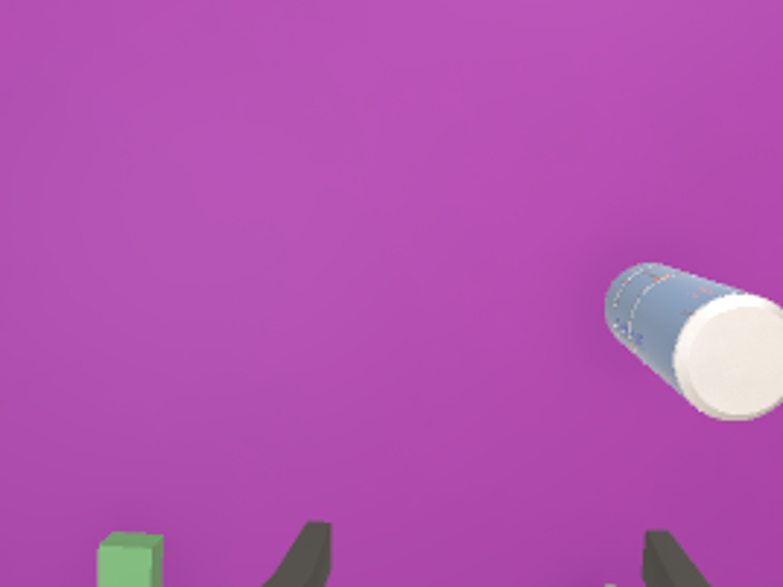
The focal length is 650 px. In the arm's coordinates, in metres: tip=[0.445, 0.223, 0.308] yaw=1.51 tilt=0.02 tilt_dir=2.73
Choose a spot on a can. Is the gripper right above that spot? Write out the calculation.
Can: pixel (705, 340)
Going straight down, the gripper lands at: (468, 334)
Gap right in the picture: about 0.091 m
Gap up in the picture: about 0.030 m
Picture right, in the arm's axes = (cos(yaw), sin(yaw)) = (cos(1.51), sin(1.51)) = (0.061, 0.998)
Picture up, in the arm's axes = (-sin(yaw), cos(yaw)) = (-0.998, 0.061)
Move = gap right * picture right + gap up * picture up = 0.091 * (0.061, 0.998) + 0.030 * (-0.998, 0.061) = (-0.024, 0.093) m
Goal = tip + move = (0.445, 0.223) + (-0.024, 0.093) = (0.421, 0.316) m
Distance to move = sqrt((-0.024)^2 + 0.093^2) = 0.096 m
Lined up (within 0.02 m)? 0.096 >= 0.02, so no
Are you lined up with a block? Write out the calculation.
Block: pixel (130, 585)
Going straight down, the gripper lands at: (468, 334)
Gap right in the picture: about -0.194 m
Gap up in the picture: about -0.155 m
Picture right, in the arm's axes = (cos(yaw), sin(yaw)) = (cos(1.51), sin(1.51)) = (0.061, 0.998)
Picture up, in the arm's axes = (-sin(yaw), cos(yaw)) = (-0.998, 0.061)
Move = gap right * picture right + gap up * picture up = -0.194 * (0.061, 0.998) + (-0.155) * (-0.998, 0.061) = (0.143, -0.203) m
Goal = tip + move = (0.445, 0.223) + (0.143, -0.203) = (0.588, 0.020) m
Distance to move = sqrt(0.143^2 + (-0.203)^2) = 0.248 m
Lined up (within 0.02 m)? 0.248 >= 0.02, so no
